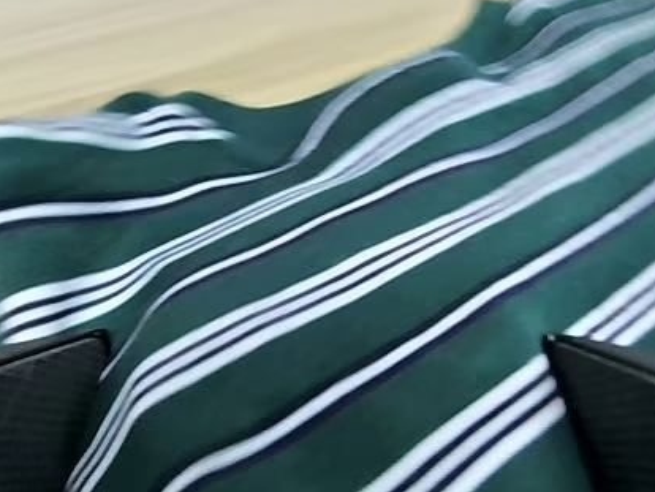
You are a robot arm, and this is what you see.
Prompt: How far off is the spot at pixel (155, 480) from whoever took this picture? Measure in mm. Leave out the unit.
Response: 67

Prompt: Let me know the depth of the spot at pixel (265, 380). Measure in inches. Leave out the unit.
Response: 3.2

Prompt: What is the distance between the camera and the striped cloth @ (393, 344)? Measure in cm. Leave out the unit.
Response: 8.6

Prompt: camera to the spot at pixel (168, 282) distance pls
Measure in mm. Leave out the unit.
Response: 102

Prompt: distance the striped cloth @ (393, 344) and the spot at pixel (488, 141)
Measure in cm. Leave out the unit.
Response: 7.9

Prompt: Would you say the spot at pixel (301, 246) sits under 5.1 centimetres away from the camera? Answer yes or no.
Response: No.

